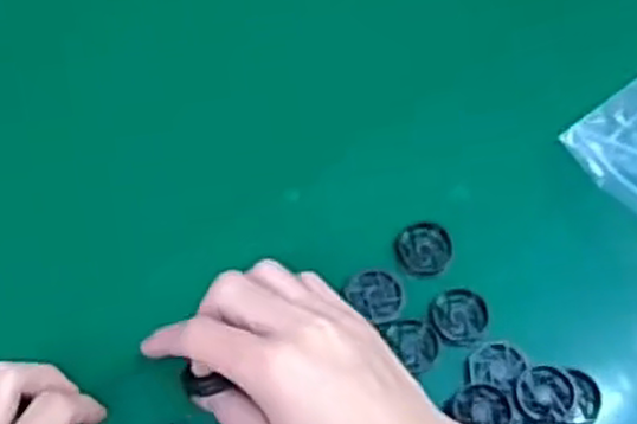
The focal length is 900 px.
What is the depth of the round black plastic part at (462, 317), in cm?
47.8
